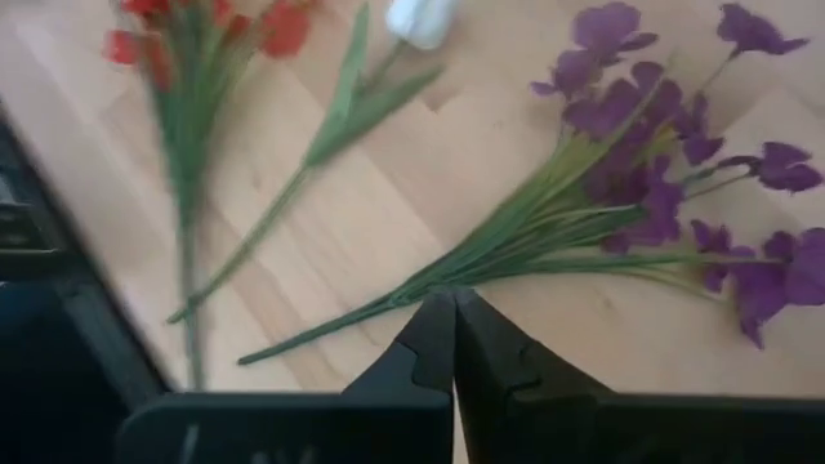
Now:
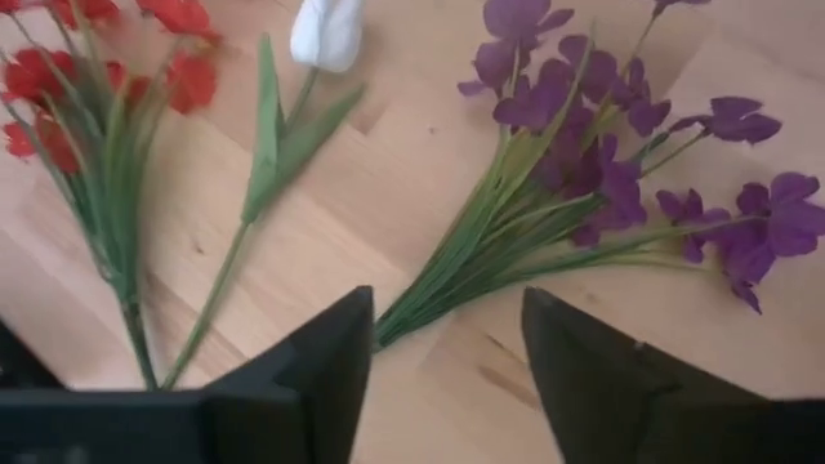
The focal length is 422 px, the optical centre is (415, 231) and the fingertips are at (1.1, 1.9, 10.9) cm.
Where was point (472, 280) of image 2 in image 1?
[501, 262]
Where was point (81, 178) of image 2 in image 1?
[170, 94]
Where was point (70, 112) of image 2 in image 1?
[177, 32]
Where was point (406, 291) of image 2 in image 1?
[438, 260]
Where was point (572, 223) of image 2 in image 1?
[607, 230]
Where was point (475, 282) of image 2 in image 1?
[504, 264]
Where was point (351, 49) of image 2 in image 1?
[440, 30]
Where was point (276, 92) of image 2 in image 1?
[362, 55]
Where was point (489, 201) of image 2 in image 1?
[536, 194]
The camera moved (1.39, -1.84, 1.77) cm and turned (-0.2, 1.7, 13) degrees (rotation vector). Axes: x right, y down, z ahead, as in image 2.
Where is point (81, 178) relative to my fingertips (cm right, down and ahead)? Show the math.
Same point in image 1: (170, 94)
Lens distortion: small
With the camera's turn undone = (170, 94) rotated by (0.2, -1.7, -13) degrees = (127, 151)
Parallax in x = 127 - 81 = 46 px
Pixels from centre = 127 - 415 = -288 px
Depth = (focal length · move right - pixels from centre · move ahead) / parallax = (422 · 1.39 - (-288) · 1.77) / 46 = (586.58 - (-509.76)) / 46 = 1096.34 / 46 = 23.8 cm
Right of the camera ≈ -19.1 cm
Down from the camera ≈ -3.0 cm
Offset = (right, down, depth) - fingertips = (-19.1, -3.0, 23.8) - (1.1, 1.9, 10.9) = (-20.2, -4.9, 12.9) cm
Between the fingers? no
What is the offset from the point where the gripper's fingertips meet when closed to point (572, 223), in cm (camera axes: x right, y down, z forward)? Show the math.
Same point in image 1: (607, 230)
Lens distortion: small
With the camera's turn undone = (607, 230) rotated by (0.2, -1.7, -13) degrees = (587, 187)
Parallax in y = 187 - 223 = -36 px
Pixels from centre = 187 - 231 = -44 px
Depth = (focal length · move down - pixels from centre · move ahead) / parallax = (422 · (-1.84) - (-44) · 1.77) / (-36) = (-776.48 - (-77.88)) / (-36) = -698.6 / (-36) = 19.4 cm
Right of the camera = (x - centre x) · depth / focal length = (572 - 415) · 19.4 / 422 = 7.2 cm
Down from the camera = (y - centre y) · depth / focal length = (223 - 231) · 19.4 / 422 = -0.4 cm
Offset = (right, down, depth) - fingertips = (7.2, -0.4, 19.4) - (1.1, 1.9, 10.9) = (6.1, -2.3, 8.5) cm
Between the fingers? no
